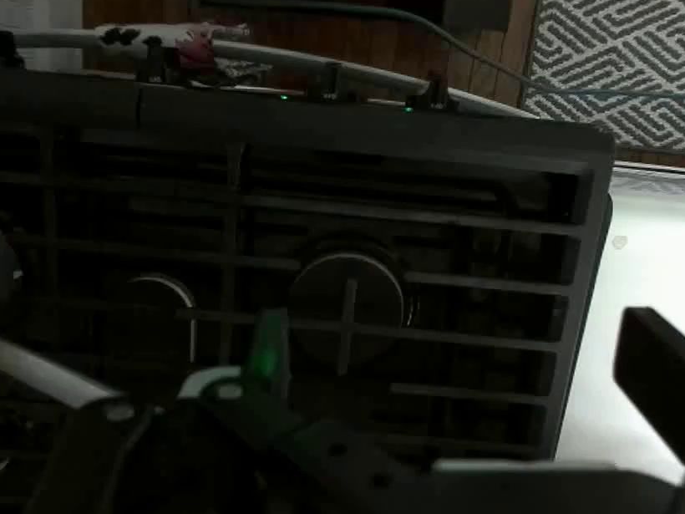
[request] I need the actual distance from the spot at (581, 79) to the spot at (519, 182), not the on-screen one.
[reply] About 104 centimetres
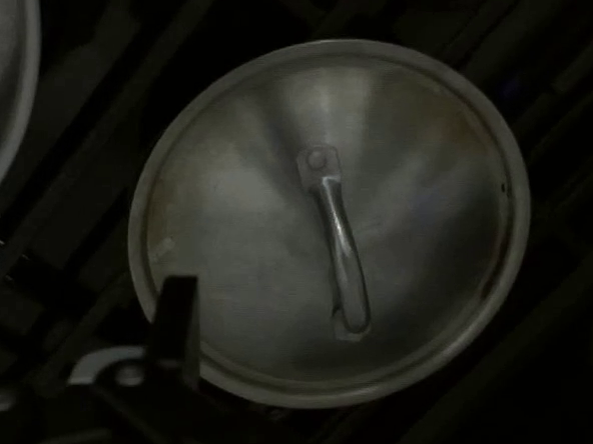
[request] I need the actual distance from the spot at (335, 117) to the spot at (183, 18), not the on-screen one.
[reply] About 8 centimetres
